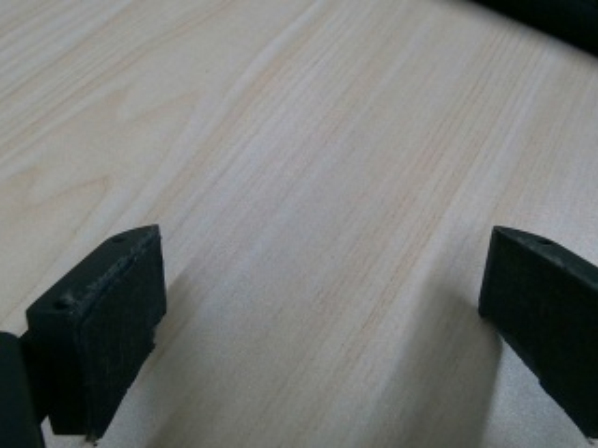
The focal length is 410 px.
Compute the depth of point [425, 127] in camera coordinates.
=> 0.134m from the camera.
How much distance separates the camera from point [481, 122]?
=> It's roughly 0.135m from the lens.
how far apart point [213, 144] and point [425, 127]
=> roughly 0.069m
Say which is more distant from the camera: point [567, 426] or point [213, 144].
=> Point [213, 144] is farther.
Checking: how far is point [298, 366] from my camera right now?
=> It's 0.098m away.
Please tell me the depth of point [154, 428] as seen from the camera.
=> The depth is 0.091m.
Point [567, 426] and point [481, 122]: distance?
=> It comes to 0.090m.
